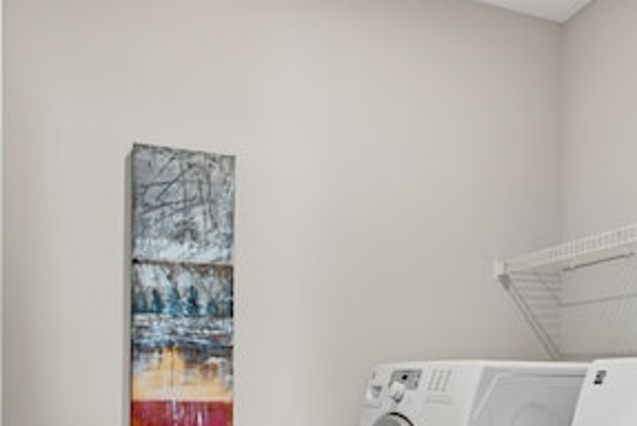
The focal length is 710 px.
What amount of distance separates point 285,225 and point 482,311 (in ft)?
2.51

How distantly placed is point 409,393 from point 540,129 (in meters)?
1.36

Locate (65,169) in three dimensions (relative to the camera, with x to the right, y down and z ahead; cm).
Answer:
(-69, -11, 224)

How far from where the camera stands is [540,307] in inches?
102

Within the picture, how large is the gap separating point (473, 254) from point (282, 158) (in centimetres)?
74

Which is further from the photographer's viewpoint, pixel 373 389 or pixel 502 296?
pixel 502 296

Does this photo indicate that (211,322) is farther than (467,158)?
No

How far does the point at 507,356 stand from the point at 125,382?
1.29 metres

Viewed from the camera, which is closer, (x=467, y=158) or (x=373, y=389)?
(x=373, y=389)

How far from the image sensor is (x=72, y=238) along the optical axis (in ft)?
7.26

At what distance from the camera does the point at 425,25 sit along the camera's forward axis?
2.64 metres

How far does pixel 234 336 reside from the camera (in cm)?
223

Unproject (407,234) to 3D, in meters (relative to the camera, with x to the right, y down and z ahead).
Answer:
(0.31, 0.07, 2.49)

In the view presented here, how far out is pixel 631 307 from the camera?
7.13 ft

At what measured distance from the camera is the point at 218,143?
93.4 inches

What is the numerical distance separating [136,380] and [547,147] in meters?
1.67

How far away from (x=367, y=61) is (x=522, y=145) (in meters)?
0.66

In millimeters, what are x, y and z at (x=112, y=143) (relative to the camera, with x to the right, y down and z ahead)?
(-577, -187, 2294)

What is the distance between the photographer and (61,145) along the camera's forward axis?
2255 millimetres

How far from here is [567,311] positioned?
2575 mm

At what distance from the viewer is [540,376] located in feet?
5.06
